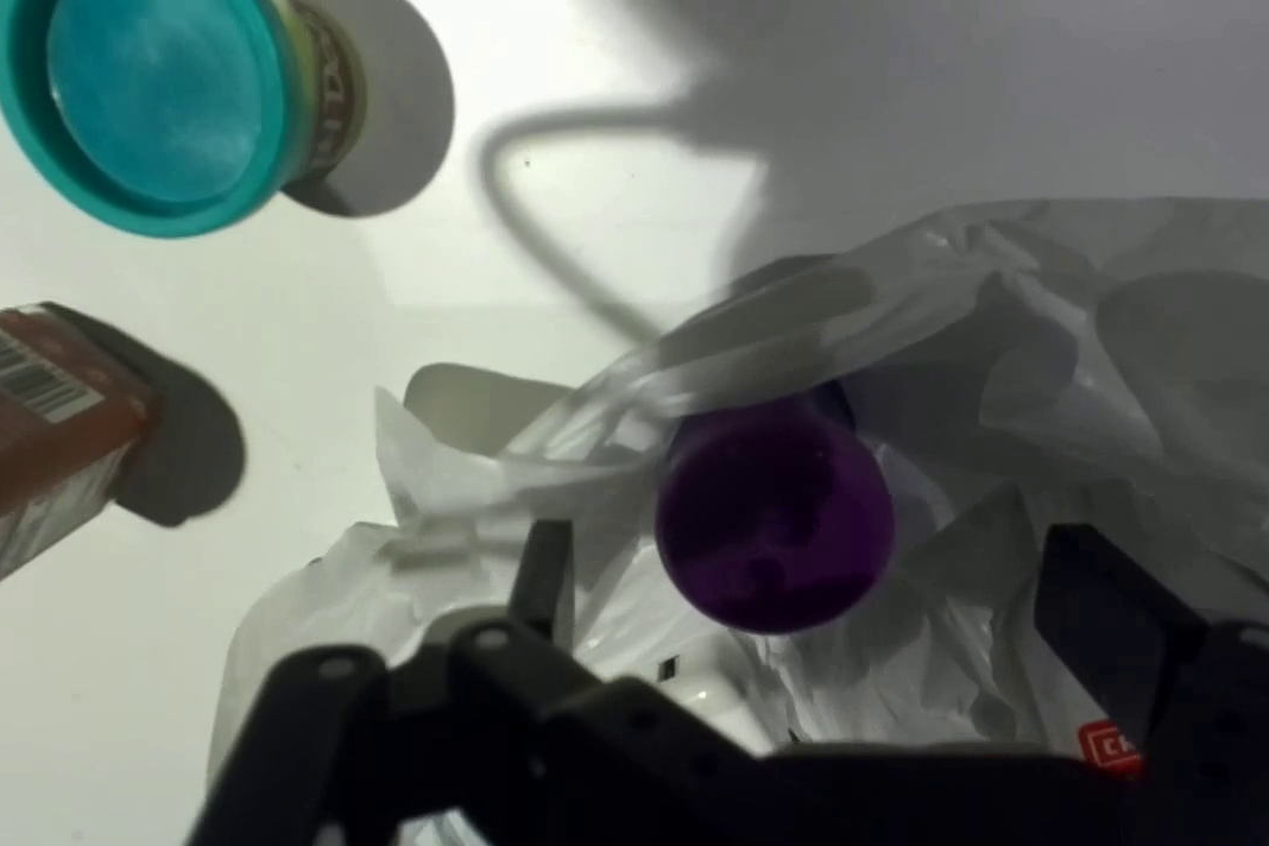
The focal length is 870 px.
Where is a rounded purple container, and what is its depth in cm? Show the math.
Location: (774, 517)
Edges: (658, 546), (888, 489)
Size in pixels = √((888 - 658)² + (546 - 489)²) = 237 px
Physical size ≈ 4.4 cm
Depth = focal length × physical size / size in pixels = 870 × 4.4 / 237 = 16.2 cm
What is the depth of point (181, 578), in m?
0.24
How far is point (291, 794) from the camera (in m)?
0.09
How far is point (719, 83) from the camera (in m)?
0.19
